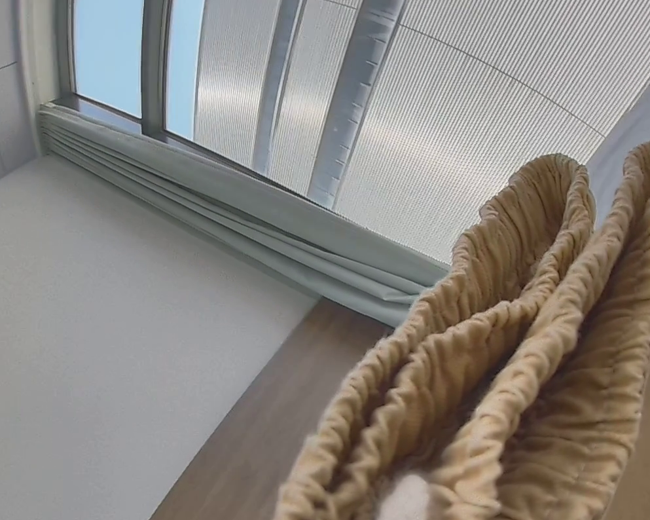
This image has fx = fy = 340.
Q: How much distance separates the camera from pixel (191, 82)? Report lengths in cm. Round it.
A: I'd estimate 140 cm.
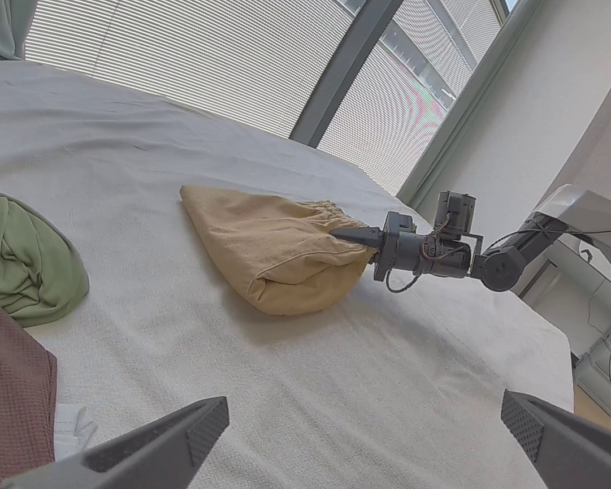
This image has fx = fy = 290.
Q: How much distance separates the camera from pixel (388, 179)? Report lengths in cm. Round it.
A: I'd estimate 203 cm.
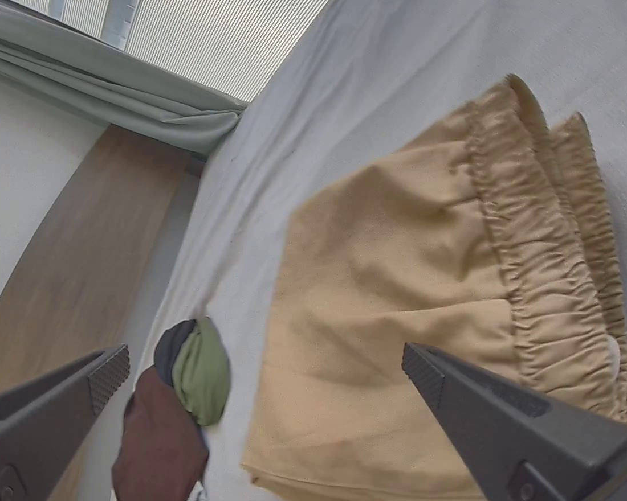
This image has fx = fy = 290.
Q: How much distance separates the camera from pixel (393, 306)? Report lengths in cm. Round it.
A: I'd estimate 16 cm.
